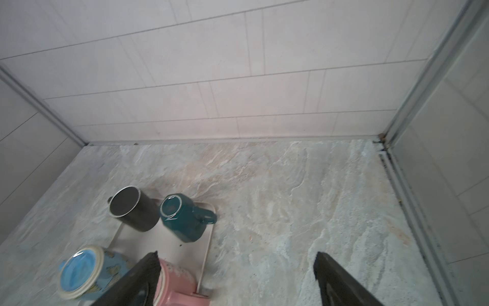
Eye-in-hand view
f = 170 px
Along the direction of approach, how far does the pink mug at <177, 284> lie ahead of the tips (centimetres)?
12.1 cm
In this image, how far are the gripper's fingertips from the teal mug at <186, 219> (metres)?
0.302 m
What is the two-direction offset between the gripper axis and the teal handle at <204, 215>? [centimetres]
7.0 cm left and 19.6 cm down
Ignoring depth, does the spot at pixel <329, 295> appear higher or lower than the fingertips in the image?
Lower
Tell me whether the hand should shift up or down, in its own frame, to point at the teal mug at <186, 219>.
Down
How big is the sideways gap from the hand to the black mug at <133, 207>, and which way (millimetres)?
237 mm left
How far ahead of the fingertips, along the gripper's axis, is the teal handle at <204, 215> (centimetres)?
25.4 cm
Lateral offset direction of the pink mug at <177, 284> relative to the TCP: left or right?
Left
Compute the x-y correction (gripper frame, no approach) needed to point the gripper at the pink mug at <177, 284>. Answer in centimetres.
10.0 cm left and 22.3 cm down
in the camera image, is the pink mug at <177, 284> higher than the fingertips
No
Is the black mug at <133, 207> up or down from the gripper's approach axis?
Down
